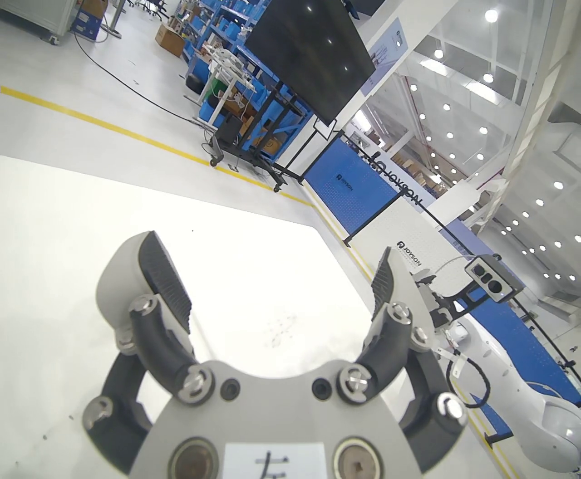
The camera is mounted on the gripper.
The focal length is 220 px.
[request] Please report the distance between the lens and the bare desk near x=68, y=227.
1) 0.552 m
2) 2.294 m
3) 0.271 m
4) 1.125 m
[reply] 3
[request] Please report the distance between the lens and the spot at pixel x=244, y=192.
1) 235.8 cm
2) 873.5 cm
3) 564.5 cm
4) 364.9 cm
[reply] 1
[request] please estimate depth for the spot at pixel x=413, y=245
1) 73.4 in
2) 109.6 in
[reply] 2
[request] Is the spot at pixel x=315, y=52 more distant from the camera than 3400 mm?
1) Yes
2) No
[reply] 2
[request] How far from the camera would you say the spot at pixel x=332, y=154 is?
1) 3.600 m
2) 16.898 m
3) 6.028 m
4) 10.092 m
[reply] 1
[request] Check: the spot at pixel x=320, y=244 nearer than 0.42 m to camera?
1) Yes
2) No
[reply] 2
